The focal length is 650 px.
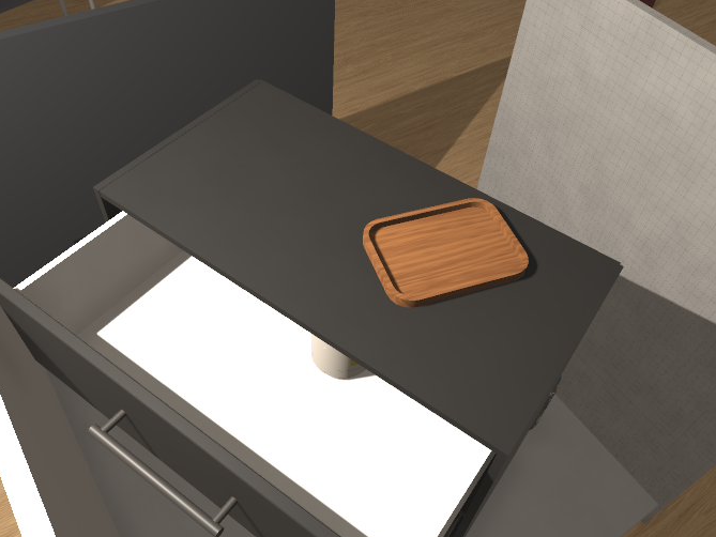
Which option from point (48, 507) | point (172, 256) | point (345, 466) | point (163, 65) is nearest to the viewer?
point (48, 507)

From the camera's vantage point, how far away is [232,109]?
2.699 ft

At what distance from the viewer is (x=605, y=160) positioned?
1.253 meters

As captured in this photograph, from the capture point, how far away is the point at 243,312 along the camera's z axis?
32.09 inches

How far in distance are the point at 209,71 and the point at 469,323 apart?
80.1 cm

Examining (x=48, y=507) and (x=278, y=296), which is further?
(x=278, y=296)

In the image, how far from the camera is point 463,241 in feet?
2.280

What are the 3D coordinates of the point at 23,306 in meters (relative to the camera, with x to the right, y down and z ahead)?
(-0.321, 0.037, 0.630)

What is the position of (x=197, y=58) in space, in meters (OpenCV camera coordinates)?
(-0.285, -0.373, 1.169)

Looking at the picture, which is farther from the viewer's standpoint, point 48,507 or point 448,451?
point 448,451

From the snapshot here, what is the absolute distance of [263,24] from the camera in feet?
3.933

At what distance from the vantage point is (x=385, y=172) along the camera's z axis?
2.503 feet

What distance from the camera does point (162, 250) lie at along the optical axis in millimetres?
839

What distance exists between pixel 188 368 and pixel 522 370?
0.388m

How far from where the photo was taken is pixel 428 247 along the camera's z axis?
0.686 m

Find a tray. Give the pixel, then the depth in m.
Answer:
(443, 251), 0.684 m

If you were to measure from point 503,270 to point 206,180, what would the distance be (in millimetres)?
345

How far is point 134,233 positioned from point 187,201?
0.107m
